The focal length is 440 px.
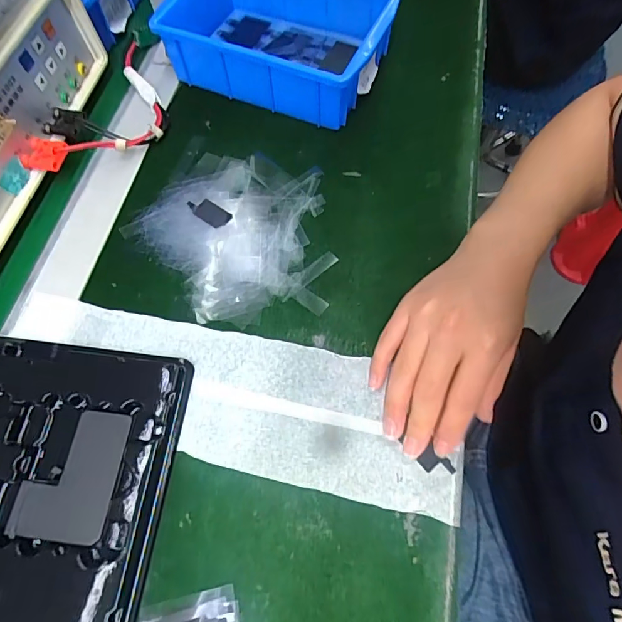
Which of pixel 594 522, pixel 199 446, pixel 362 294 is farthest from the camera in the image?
pixel 362 294

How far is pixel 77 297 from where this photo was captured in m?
0.347

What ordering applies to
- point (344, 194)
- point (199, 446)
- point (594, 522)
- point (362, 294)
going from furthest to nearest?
point (344, 194)
point (362, 294)
point (199, 446)
point (594, 522)

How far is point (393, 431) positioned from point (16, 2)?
1.409 feet

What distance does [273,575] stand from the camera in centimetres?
27.3

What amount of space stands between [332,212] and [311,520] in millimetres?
229

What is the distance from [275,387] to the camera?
31.5cm

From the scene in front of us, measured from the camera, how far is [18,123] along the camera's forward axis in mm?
339

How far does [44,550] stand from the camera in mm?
265

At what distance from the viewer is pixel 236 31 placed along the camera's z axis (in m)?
0.432

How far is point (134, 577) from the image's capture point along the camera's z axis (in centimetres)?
26.6

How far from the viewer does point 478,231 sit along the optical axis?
0.316m

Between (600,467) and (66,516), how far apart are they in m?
0.318

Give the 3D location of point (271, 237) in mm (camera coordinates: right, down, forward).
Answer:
(-32, -61, 357)

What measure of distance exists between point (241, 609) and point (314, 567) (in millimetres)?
47

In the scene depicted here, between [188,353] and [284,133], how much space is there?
22.3cm

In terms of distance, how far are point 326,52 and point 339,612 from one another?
44.9 cm

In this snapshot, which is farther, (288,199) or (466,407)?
(288,199)

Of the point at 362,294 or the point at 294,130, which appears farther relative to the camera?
the point at 294,130

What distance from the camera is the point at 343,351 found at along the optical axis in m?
0.322

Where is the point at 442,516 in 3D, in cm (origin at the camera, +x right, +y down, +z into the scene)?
(8.0, 12.4, 28.1)

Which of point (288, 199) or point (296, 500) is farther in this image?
point (288, 199)

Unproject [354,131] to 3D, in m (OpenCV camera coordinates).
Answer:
(0.040, -0.165, 0.391)
